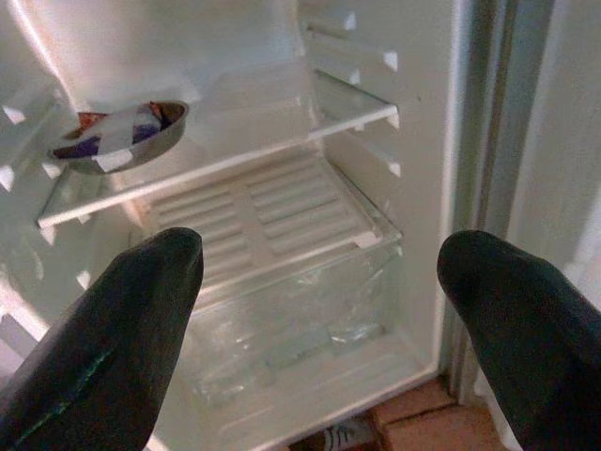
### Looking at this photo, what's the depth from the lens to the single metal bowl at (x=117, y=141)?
405 millimeters.

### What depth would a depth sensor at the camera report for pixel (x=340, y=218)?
533 millimeters.

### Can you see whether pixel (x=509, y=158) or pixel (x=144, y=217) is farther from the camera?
Pixel (x=144, y=217).

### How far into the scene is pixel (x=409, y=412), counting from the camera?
608 millimeters.

